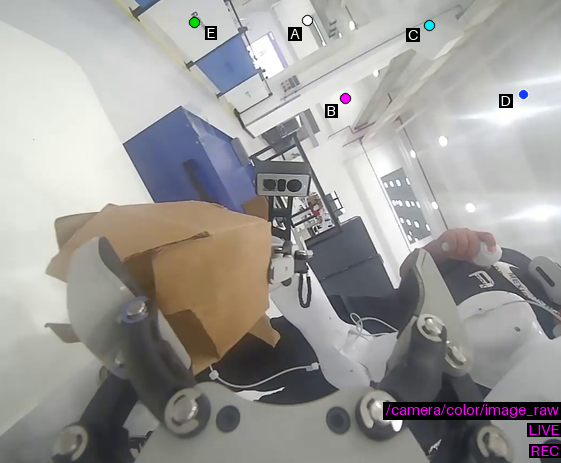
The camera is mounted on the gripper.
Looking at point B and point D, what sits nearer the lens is point D.
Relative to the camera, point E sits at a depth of 11.4 ft.
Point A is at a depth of 18.8 ft.
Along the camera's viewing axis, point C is 15.5 ft out.
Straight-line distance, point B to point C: 8.6 ft.
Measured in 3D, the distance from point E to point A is 11.2 ft.
